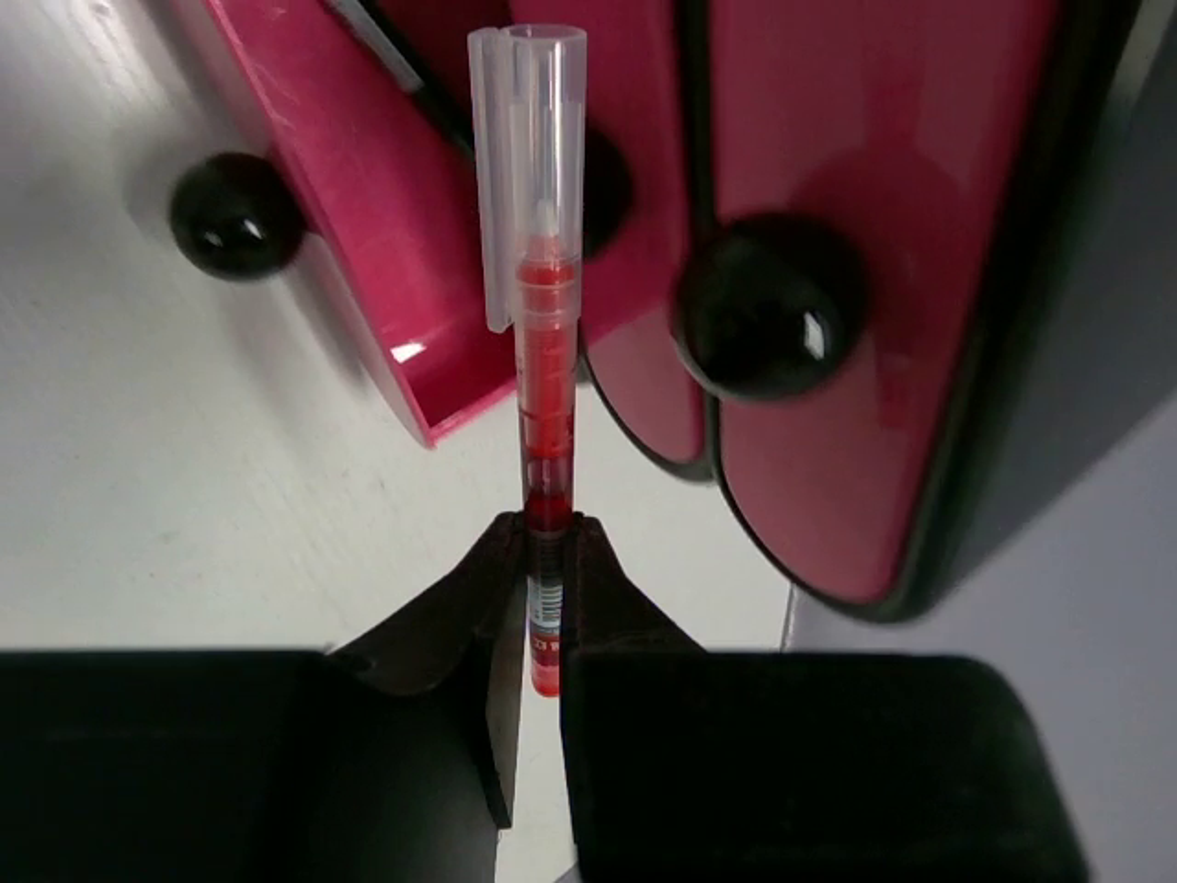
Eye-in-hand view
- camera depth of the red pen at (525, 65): 9 cm
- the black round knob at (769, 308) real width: 3 cm
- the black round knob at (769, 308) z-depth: 11 cm
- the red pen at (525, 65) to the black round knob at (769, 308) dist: 5 cm
